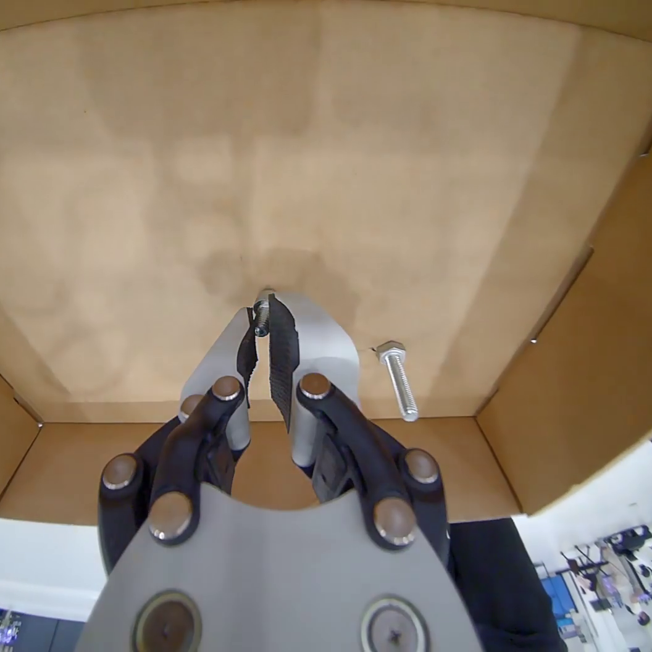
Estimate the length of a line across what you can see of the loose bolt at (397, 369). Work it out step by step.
Real size ~ 3.9 cm
Edges: (385, 342), (419, 416)
Apparent size = sqrt((419 - 385)**2 + (416 - 342)**2) = 81 px
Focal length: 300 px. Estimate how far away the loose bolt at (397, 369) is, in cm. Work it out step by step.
Depth = focal length * real size / apparent size = 300 * 3.9 / 81 = 14.4 cm
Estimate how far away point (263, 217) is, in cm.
11.0
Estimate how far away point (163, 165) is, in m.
0.098
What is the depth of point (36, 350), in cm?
15.4
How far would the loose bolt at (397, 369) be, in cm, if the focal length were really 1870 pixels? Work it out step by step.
Depth = focal length * real size / apparent size = 1870 * 3.9 / 81 = 90.0 cm
